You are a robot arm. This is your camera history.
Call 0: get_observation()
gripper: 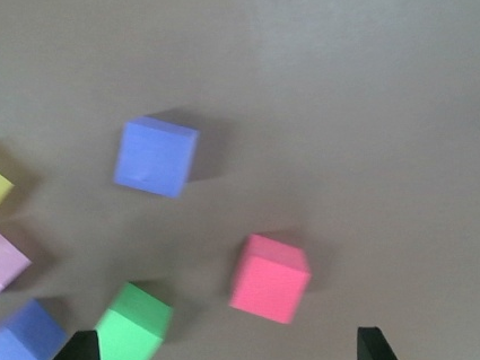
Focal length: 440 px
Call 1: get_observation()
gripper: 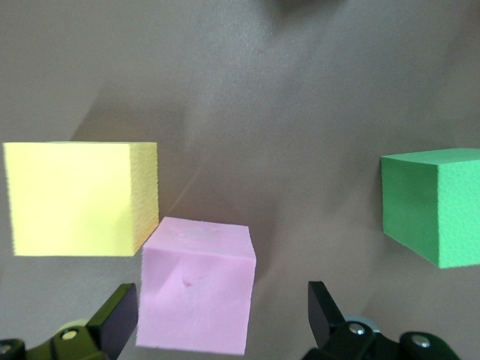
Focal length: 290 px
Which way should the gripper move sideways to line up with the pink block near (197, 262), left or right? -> left
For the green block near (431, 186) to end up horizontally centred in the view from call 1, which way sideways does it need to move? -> left
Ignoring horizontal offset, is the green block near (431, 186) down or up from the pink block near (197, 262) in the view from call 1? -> up
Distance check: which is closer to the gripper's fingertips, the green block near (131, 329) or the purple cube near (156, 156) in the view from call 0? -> purple cube
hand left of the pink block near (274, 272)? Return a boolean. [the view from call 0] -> true
